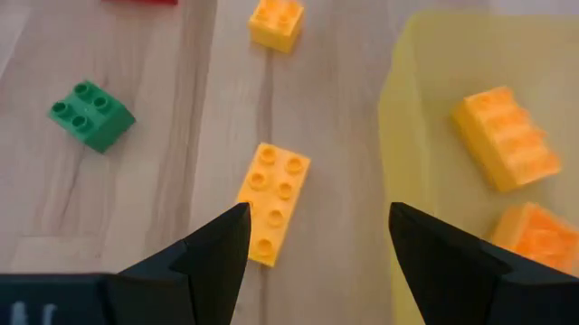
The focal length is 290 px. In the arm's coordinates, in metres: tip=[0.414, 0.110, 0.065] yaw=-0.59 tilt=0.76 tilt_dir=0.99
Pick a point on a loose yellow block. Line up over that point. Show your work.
Loose yellow block: pixel (274, 203)
Spot straight below the gripper: (309, 239)
Gap right in the picture ~ -0.020 m
Gap up in the picture ~ 0.015 m
Picture right, in the arm's axes = (cos(yaw), sin(yaw)) = (cos(-0.59), sin(-0.59)) = (0.831, -0.556)
Picture up, in the arm's axes = (-sin(yaw), cos(yaw)) = (0.556, 0.831)
Move = gap right * picture right + gap up * picture up = -0.020 * (0.831, -0.556) + 0.015 * (0.556, 0.831) = (-0.008, 0.024) m
New position = tip + move = (0.414, 0.110) + (-0.008, 0.024) = (0.406, 0.134) m
Length of the move = sqrt((-0.008)**2 + 0.024**2) = 0.025 m
Lined up to begin with (within 0.02 m)? 0.025 >= 0.02, so no
